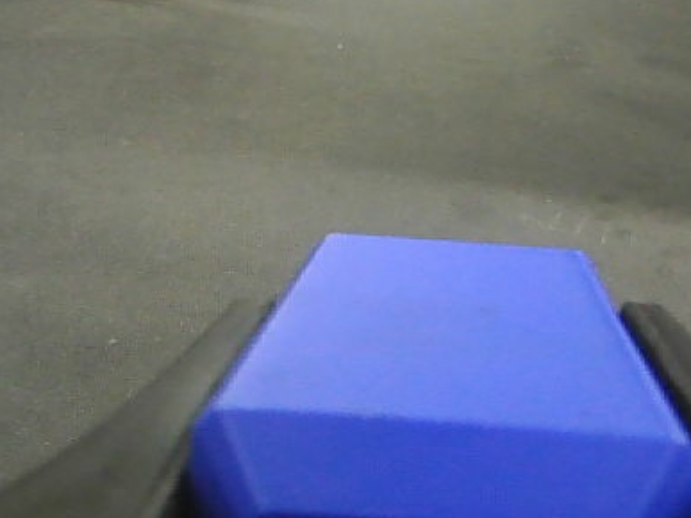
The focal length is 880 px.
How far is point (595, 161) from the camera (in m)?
0.759
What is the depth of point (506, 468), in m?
0.080
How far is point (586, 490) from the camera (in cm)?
8.0
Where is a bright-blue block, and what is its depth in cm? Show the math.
Position in the image: (445, 426)
Opposite edges: (200, 419), (675, 419)
Span in the image = 675 − 200 = 475 px
True span ≈ 4.6 cm
Distance = focal length × true span / span in the image = 880 × 4.6 / 475 = 8.5 cm
